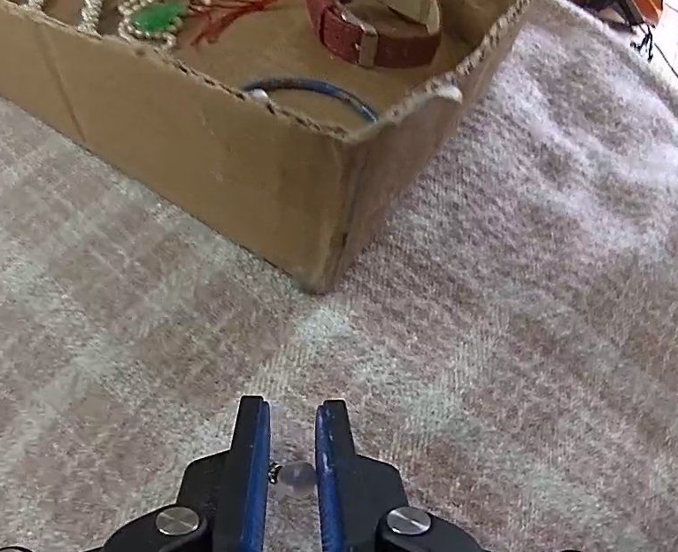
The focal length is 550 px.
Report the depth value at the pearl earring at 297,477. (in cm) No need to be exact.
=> About 13 cm.
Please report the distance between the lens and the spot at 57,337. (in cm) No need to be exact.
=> The spot at 57,337 sits about 14 cm away.
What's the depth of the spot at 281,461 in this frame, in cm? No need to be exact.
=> Somewhere near 13 cm.
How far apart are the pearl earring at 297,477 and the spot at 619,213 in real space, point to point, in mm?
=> Roughly 159 mm.
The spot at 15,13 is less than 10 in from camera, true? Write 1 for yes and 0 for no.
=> 1
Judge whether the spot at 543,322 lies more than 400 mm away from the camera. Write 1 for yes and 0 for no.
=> 0
